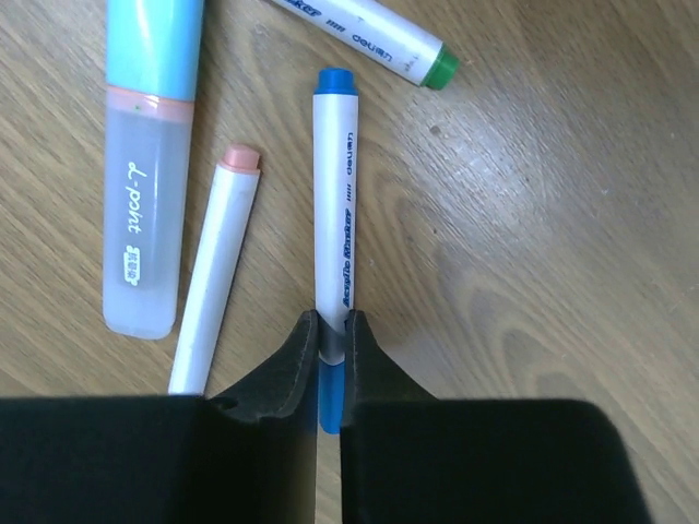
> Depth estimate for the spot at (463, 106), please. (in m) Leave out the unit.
0.129
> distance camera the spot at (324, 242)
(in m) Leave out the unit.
0.133
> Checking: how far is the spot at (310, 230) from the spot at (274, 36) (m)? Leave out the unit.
0.059
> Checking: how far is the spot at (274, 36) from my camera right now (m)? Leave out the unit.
0.124
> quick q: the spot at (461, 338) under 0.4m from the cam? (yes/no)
Yes
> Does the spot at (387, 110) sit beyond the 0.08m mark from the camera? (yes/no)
Yes
